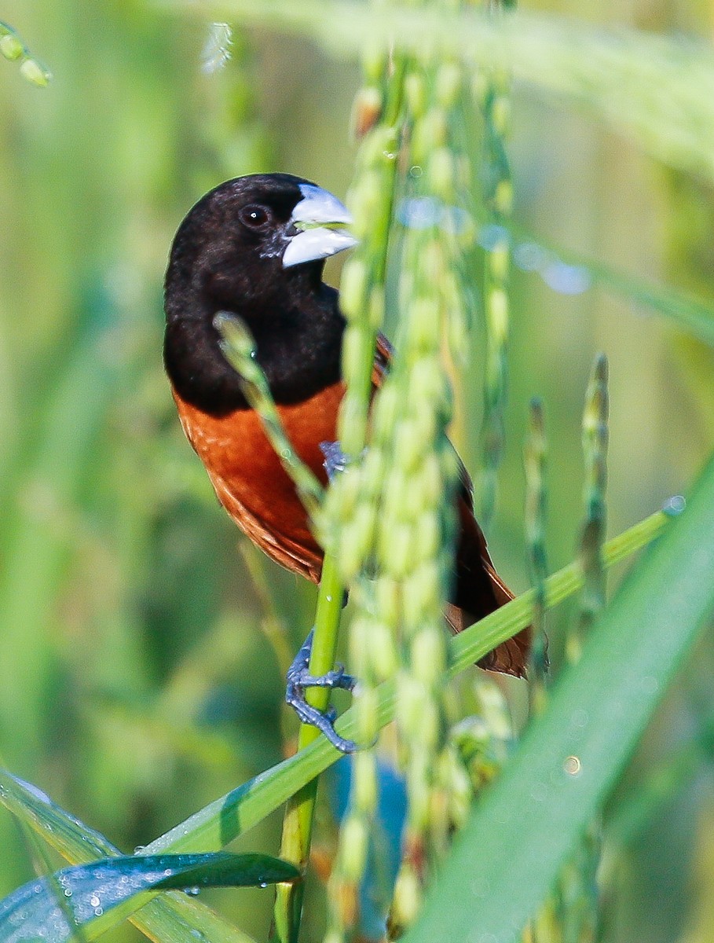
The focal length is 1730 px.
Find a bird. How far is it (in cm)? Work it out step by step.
Position in the image: (305, 386)
Endpoints: (211, 192), (353, 744)
Size in pixels = √((353 − 211)² + (744 − 192)²) = 570 px
Actual size ≈ 9.6 cm
Distance from the camera = focal length × actual size ÷ size in pixels = 1730 × 9.6 ÷ 570 = 29.1 cm
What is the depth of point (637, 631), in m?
0.154
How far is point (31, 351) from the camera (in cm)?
31.5
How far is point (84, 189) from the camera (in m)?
0.322
